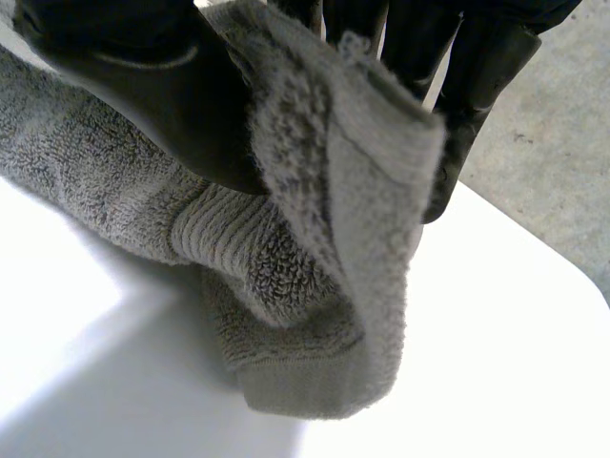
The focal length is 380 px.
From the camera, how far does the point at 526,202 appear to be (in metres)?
0.603

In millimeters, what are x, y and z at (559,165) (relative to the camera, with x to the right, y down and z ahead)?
(391, -92, 566)

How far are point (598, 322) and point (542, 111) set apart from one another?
303mm

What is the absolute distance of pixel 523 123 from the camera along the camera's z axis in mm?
566

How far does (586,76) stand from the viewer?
515mm

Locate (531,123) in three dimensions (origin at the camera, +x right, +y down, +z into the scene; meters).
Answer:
(0.347, -0.154, 0.562)

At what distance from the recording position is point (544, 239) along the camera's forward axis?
61.1 centimetres

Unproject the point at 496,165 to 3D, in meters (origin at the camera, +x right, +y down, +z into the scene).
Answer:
(0.314, -0.097, 0.602)

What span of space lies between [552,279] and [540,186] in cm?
16.3

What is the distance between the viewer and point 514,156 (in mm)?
587

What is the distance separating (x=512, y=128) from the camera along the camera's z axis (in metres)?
0.574

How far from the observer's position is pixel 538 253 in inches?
21.81

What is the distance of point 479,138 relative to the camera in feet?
1.965

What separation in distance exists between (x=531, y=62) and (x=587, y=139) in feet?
0.455

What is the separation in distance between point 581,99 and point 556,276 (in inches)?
9.93

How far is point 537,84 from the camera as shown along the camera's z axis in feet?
1.776

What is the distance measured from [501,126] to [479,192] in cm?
11.0

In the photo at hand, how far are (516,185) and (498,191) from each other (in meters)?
0.027
